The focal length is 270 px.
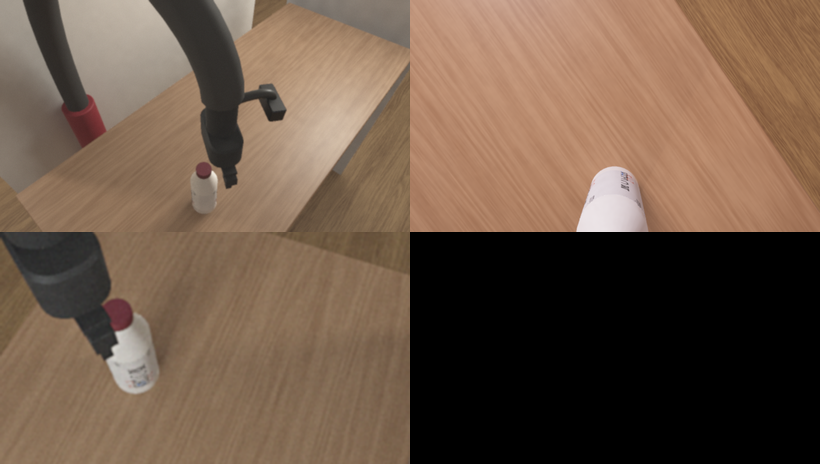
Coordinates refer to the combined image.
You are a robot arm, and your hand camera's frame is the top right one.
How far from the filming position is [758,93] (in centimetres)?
108.8

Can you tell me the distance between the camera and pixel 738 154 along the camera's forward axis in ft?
0.96

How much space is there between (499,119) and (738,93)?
260mm

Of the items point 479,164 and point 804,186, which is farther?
point 804,186

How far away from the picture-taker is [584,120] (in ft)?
0.96

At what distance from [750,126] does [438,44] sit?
34.8 cm

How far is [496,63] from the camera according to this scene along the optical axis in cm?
28.9

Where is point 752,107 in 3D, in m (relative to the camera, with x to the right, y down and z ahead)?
(0.559, -0.033, 1.092)

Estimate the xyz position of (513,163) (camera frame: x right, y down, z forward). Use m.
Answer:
(-0.112, 0.052, 0.296)

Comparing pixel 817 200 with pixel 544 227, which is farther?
pixel 817 200

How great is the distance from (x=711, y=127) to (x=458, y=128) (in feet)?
0.91

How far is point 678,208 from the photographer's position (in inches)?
11.69

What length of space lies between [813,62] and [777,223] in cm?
104.9

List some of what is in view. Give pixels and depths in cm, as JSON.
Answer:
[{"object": "bottle", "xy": [613, 204], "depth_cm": 19.4}]

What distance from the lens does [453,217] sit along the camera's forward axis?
302 mm

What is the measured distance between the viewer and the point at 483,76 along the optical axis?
0.952 ft

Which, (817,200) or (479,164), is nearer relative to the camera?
(479,164)

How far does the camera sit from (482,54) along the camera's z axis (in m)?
0.29
